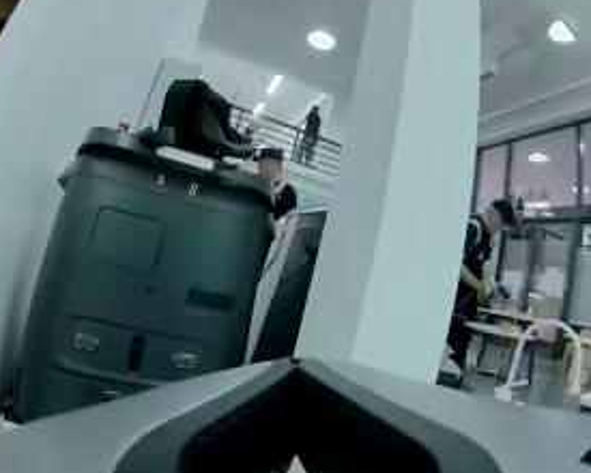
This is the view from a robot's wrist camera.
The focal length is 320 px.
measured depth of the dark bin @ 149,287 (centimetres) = 70.1
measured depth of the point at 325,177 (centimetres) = 611.0
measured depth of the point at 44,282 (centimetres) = 64.8
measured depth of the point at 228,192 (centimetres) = 78.4
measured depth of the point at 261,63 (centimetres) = 600.1
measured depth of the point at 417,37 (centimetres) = 57.0
